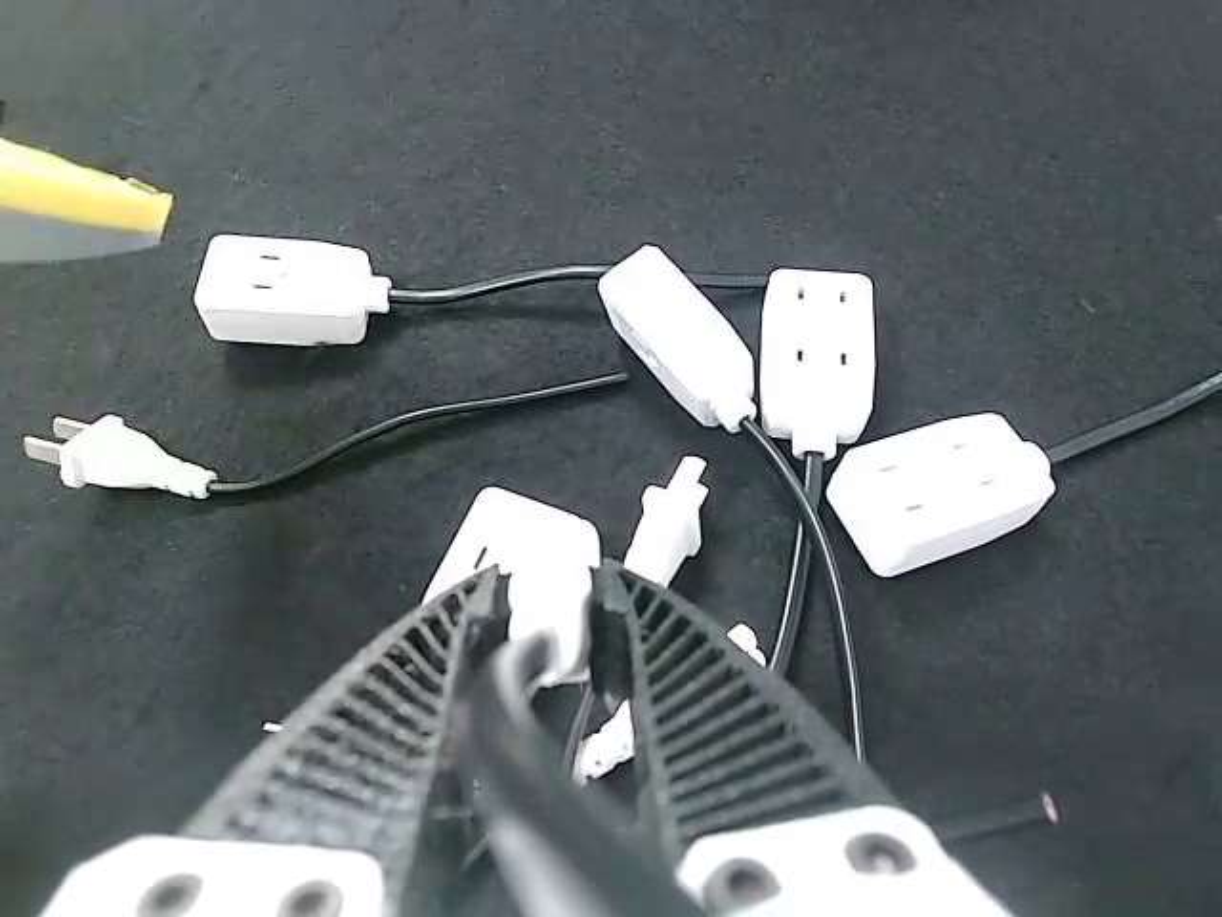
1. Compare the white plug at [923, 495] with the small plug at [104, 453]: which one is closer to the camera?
Looks like the white plug.
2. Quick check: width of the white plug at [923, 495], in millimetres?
Somewhere near 31 millimetres.
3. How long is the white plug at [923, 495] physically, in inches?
2.0 inches or so.
